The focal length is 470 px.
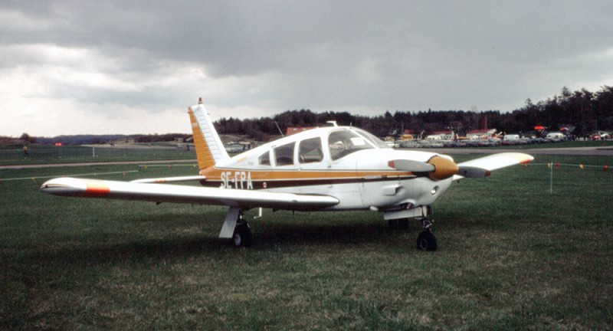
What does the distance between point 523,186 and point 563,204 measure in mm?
4954

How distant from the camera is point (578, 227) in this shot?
9.27m

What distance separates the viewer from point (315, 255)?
24.7 ft

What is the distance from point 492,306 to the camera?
198 inches

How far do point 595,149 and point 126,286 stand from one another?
175 feet

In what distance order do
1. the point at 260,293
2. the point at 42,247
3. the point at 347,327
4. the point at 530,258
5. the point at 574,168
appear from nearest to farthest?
the point at 347,327
the point at 260,293
the point at 530,258
the point at 42,247
the point at 574,168

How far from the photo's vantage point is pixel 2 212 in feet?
42.1

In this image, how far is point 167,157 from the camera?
2052 inches

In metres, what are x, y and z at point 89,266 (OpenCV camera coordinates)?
(-3.28, 1.52, 7.15)

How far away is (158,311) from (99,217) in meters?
7.77

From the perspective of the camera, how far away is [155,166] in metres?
32.9

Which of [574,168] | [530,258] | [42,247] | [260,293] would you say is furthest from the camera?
[574,168]

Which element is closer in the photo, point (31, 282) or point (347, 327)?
point (347, 327)

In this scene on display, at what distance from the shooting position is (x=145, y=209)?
13562 mm

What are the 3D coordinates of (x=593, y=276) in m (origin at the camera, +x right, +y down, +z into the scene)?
(3.64, 1.40, 6.00)

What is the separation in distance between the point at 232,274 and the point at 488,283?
132 inches

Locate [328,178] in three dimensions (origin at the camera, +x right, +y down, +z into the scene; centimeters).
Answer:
(39, 22, 841)

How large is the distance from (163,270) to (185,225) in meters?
4.14

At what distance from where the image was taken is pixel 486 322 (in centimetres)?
459

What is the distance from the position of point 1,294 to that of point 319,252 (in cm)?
441

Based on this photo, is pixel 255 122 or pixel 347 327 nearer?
pixel 347 327

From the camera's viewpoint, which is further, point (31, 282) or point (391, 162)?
point (391, 162)

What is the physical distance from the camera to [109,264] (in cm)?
724
